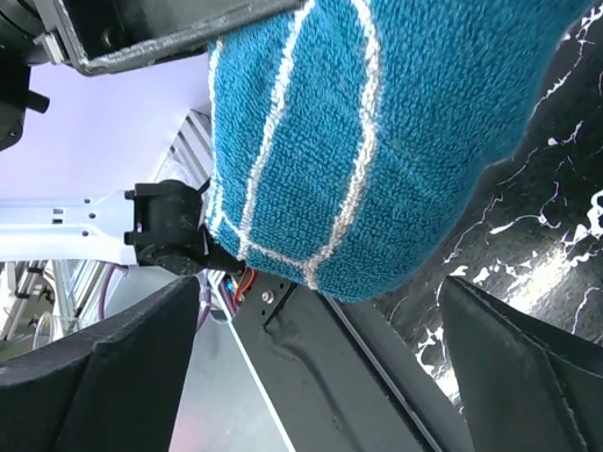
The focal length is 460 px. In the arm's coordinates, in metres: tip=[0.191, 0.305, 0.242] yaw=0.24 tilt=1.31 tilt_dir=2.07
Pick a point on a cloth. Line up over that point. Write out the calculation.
Cloth: at (367, 105)
Spot straight below the gripper: (333, 289)
Gap right in the picture: about 0.040 m
Gap up in the picture: about 0.039 m
Picture right, in the arm's axes = (cos(yaw), sin(yaw)) = (cos(0.24), sin(0.24)) = (0.971, 0.238)
Picture up, in the arm's axes = (-sin(yaw), cos(yaw)) = (-0.238, 0.971)
Move = gap right * picture right + gap up * picture up = 0.040 * (0.971, 0.238) + 0.039 * (-0.238, 0.971) = (0.030, 0.047) m
Goal = tip + move = (0.191, 0.305) + (0.030, 0.047) = (0.221, 0.352) m
Length of the move = sqrt(0.030^2 + 0.047^2) = 0.056 m
Lined up before the move (within 0.02 m)? 0.056 >= 0.02, so no
